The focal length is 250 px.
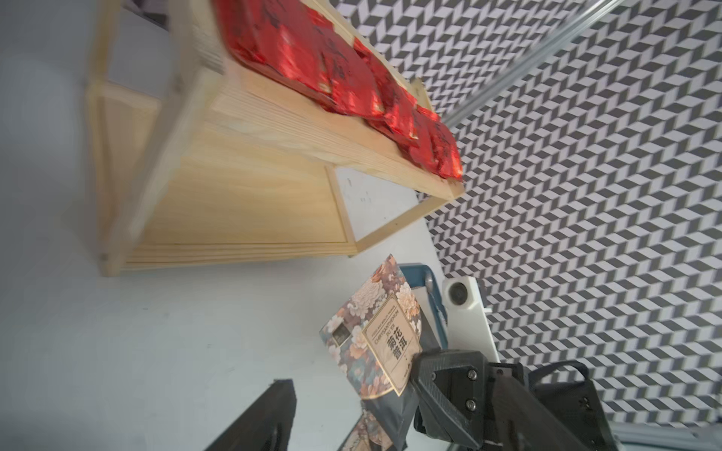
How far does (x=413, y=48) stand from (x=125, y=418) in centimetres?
69.6

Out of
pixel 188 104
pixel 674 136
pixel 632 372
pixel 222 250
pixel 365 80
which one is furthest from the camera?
pixel 632 372

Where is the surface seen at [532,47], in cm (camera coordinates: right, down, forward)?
(40.2, -48.4, 67.2)

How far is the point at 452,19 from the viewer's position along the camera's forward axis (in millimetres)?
524

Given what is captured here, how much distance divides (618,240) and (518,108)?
15.46 inches

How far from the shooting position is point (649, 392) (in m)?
0.557

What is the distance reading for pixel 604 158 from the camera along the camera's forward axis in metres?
0.587

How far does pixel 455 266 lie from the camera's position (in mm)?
802

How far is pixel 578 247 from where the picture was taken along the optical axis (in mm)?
620

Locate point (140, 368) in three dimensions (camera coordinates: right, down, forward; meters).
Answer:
(-0.210, 0.104, 0.217)

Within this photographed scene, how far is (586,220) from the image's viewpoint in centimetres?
60.8

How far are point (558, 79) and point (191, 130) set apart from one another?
81.6cm

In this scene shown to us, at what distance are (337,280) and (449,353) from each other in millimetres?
266

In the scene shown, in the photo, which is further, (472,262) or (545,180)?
(472,262)

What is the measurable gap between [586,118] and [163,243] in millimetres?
840

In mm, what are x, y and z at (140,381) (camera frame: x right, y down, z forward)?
(-207, 113, 215)

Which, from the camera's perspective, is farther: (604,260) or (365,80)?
(604,260)

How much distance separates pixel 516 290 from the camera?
707 mm

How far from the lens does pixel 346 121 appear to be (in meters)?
0.197

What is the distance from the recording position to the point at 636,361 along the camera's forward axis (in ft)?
1.858

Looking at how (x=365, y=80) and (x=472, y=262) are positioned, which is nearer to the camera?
(x=365, y=80)

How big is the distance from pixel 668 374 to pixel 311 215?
0.807 metres

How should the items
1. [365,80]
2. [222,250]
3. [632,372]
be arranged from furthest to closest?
1. [632,372]
2. [222,250]
3. [365,80]
